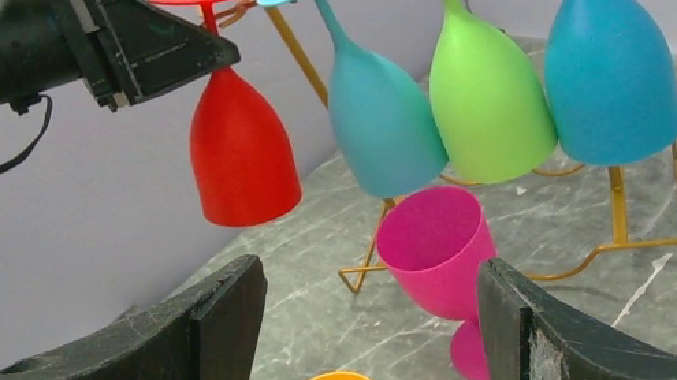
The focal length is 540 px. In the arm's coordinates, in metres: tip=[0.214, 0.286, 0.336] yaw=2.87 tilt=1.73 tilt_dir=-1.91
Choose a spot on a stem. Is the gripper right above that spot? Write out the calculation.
Stem: at (452, 0)
Going straight down, the gripper lands: below the picture
Gap right in the picture ≈ 0.032 m
Gap up in the picture ≈ 0.236 m
Picture right, in the arm's axes = (cos(yaw), sin(yaw)) = (cos(2.87), sin(2.87)) = (-0.963, 0.268)
Picture up, in the arm's axes = (-sin(yaw), cos(yaw)) = (-0.268, -0.963)
Move = gap right × picture right + gap up × picture up = 0.032 × (-0.963, 0.268) + 0.236 × (-0.268, -0.963) = (-0.094, -0.219) m
New position = tip + move = (0.214, 0.286) + (-0.094, -0.219) = (0.120, 0.067) m
Length of the move = √((-0.094)² + (-0.219)²) = 0.238 m
Lined up (within 0.02 m)? 0.238 ≥ 0.02, so no
